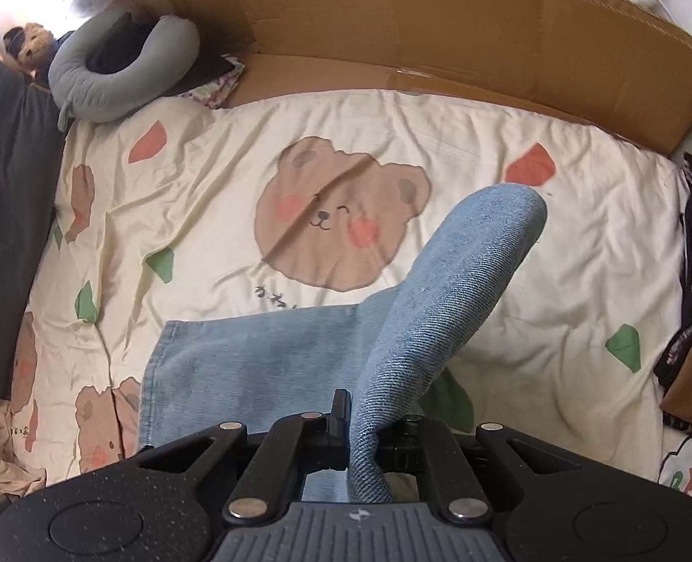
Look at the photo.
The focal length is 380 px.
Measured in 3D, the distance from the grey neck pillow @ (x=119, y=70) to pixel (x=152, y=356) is 19.6 in.
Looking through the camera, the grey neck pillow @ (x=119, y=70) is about 19.7 in away.
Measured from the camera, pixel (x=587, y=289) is 13.7 in away.
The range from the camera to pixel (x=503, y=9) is 13.5 in.
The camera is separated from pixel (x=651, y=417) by 10.8 in.
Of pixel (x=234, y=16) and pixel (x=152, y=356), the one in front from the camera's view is pixel (x=152, y=356).
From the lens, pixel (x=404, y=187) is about 17.2 in away.
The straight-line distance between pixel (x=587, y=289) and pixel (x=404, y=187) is 9.4 in.
